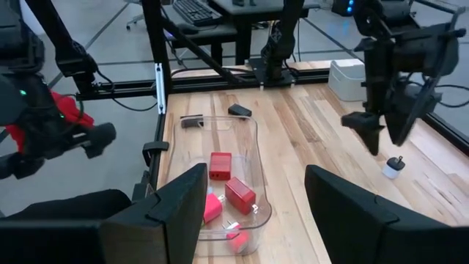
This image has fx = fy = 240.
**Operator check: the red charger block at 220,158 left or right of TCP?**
left

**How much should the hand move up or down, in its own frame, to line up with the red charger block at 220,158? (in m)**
0.176m down

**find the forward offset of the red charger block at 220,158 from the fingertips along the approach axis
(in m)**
0.371m

